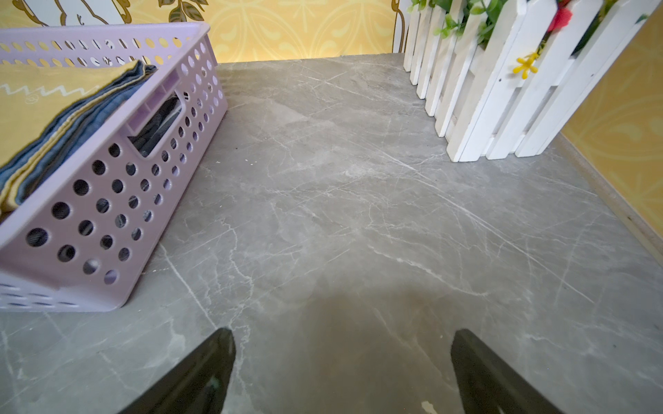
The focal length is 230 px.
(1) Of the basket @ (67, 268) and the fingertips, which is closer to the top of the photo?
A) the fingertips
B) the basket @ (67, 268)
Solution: B)
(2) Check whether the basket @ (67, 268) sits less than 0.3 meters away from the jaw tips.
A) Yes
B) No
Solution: A)
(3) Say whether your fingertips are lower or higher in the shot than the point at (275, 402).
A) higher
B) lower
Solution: A)
